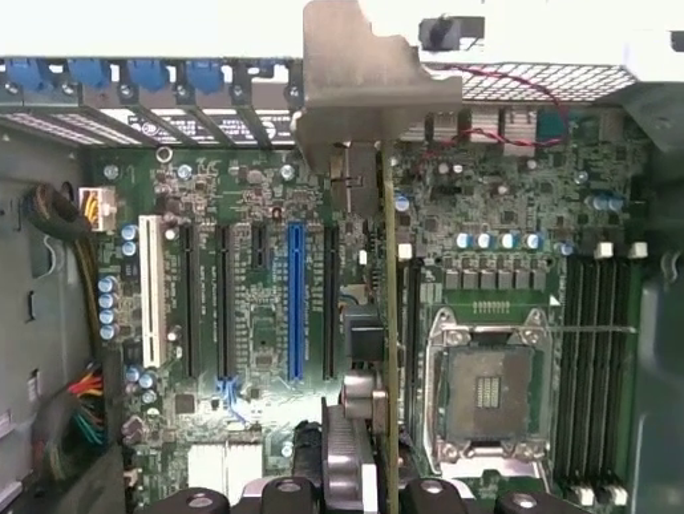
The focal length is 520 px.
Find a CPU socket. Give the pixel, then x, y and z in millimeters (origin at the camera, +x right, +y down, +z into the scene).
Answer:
(484, 388), at (85, 79, 314)

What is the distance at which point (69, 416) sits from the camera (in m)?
0.249

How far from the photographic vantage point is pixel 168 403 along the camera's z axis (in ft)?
0.994

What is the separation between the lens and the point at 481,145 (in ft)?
1.003

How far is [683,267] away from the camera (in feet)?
0.935

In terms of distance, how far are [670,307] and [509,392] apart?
10.0 centimetres

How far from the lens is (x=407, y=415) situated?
1.026 feet

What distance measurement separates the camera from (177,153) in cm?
29.6

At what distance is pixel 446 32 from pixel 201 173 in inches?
7.18

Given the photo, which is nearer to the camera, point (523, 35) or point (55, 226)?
point (523, 35)

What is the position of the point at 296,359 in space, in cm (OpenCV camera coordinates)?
(-2.7, 6.0, 30.3)

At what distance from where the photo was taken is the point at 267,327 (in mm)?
304

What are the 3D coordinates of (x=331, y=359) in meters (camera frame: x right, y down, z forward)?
(-0.006, 0.060, 0.305)

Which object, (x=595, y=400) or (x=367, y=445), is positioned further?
(x=595, y=400)

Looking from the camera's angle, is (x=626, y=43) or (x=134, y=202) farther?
(x=134, y=202)

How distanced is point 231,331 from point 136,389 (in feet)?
0.216

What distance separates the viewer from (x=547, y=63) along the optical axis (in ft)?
0.510

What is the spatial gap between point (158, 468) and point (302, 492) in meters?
0.242
